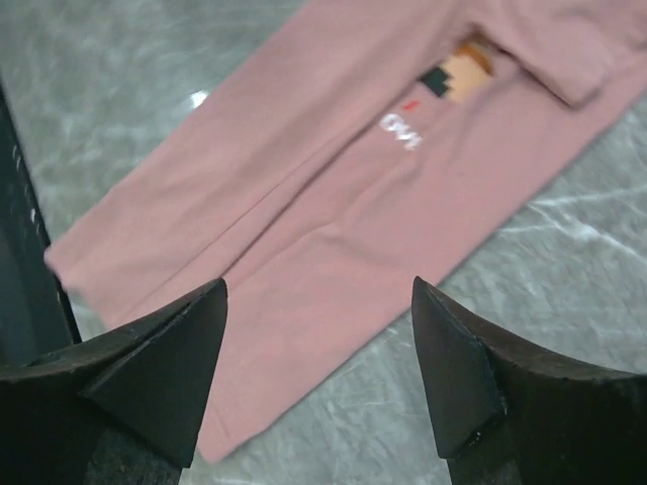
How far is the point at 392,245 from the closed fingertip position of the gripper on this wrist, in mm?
185

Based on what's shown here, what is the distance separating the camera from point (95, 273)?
0.35m

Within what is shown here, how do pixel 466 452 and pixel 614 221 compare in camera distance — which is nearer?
pixel 466 452

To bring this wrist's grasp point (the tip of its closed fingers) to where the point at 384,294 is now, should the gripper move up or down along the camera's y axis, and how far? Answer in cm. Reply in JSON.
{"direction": "down", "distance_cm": 2.6}

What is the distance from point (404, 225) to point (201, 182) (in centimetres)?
17.8

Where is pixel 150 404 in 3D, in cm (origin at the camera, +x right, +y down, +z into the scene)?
(-4.1, 3.7, 8.8)

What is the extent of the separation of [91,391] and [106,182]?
0.34 meters

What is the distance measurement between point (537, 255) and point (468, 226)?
5.8 centimetres

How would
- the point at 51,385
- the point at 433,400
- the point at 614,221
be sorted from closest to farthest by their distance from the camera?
the point at 51,385 < the point at 433,400 < the point at 614,221

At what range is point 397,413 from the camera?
320 mm

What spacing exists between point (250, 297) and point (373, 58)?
227 mm

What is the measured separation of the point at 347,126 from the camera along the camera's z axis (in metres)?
0.33

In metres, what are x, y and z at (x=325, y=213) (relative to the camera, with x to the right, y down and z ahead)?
(-0.005, -0.022, 0.333)

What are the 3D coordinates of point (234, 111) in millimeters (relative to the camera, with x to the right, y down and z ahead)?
(-85, -112, 345)

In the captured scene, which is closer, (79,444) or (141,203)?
(79,444)

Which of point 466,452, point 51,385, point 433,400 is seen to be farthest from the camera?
point 433,400

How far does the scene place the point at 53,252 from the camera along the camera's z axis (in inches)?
14.11

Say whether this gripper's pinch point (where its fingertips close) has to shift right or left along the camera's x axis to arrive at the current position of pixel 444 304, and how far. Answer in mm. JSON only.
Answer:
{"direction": "right", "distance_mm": 38}

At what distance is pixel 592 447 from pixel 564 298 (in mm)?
299

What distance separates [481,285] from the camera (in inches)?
12.46

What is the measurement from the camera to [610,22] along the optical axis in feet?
1.03

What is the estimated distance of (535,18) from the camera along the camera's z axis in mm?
319

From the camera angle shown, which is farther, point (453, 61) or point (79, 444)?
point (453, 61)

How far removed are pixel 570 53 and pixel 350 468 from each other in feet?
1.25

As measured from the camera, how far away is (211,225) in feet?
1.13

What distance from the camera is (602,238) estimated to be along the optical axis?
0.31 meters

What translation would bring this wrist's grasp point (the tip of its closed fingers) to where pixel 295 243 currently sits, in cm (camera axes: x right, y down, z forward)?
(-2.5, -1.6, 18.5)
